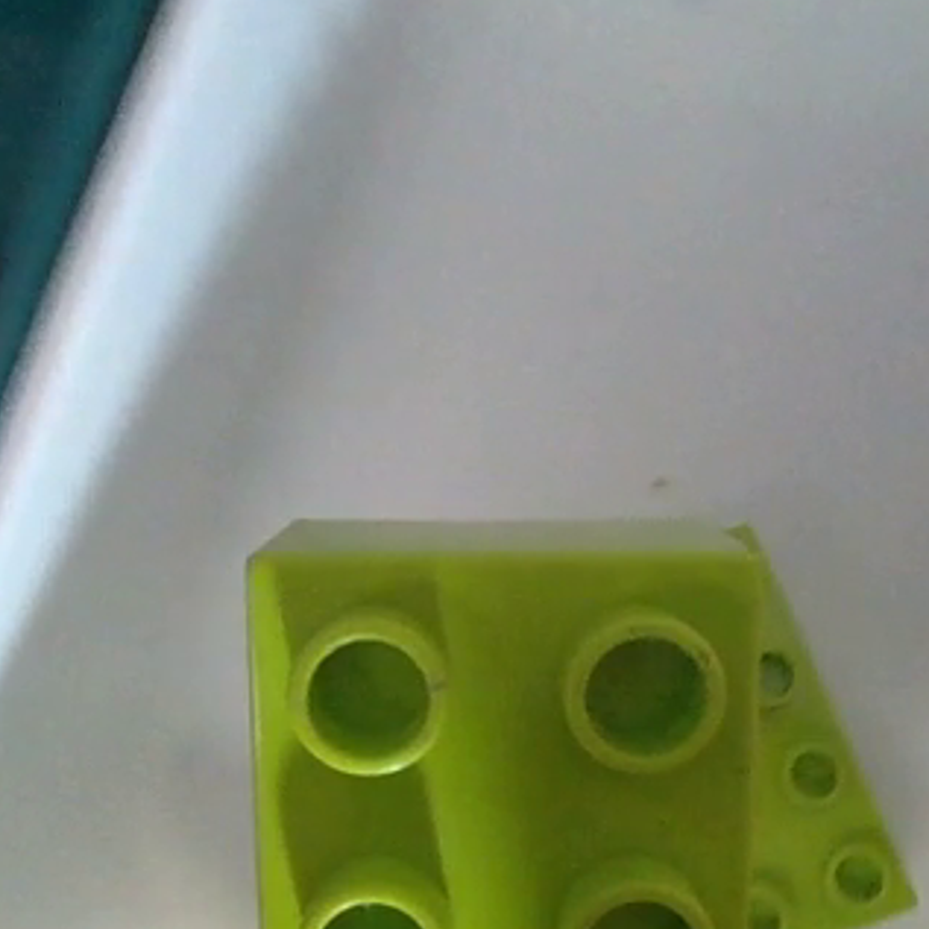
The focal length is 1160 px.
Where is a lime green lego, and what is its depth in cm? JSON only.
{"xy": [508, 734], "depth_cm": 6.9}
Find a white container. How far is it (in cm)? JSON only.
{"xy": [924, 224], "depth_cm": 20.6}
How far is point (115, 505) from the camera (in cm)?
17.2
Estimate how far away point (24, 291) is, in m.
0.153
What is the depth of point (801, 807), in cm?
17.2
